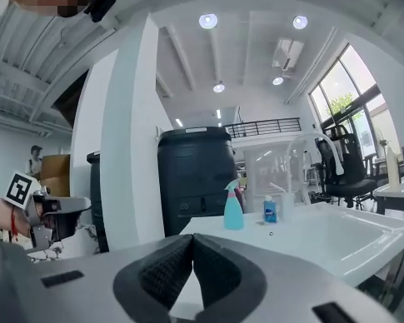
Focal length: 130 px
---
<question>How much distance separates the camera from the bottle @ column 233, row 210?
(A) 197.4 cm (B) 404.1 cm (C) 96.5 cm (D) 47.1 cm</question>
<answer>D</answer>
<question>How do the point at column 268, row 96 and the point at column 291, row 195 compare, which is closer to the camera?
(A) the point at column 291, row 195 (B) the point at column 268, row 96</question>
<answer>A</answer>
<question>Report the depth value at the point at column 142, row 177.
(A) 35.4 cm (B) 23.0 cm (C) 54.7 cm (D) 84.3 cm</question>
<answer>C</answer>
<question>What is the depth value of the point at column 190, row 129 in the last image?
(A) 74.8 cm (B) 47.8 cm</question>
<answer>A</answer>
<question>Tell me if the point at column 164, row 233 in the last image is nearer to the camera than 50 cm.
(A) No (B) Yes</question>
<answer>A</answer>
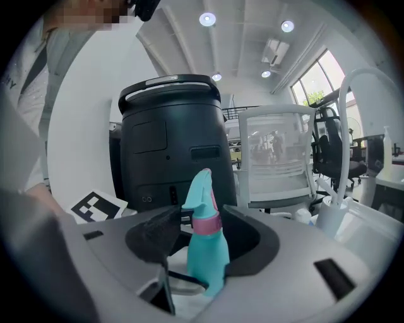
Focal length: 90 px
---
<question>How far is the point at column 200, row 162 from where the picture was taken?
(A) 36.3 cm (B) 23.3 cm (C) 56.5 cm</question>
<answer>A</answer>
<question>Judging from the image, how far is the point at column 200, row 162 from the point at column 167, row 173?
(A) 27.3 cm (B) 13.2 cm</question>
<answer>B</answer>
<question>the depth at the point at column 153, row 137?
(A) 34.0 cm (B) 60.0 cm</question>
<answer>A</answer>
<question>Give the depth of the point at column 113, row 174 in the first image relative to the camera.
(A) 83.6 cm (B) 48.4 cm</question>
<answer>B</answer>
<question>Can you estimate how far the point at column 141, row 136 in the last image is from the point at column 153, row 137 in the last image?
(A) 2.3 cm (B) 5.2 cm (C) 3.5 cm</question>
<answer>B</answer>
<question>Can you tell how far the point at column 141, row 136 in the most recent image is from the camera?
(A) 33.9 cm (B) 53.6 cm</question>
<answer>A</answer>
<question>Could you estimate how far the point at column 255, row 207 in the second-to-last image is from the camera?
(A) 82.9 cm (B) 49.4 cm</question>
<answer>A</answer>
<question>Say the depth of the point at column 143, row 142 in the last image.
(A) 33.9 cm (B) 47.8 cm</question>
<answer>A</answer>
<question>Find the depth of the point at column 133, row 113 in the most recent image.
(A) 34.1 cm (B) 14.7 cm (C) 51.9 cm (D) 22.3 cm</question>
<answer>A</answer>
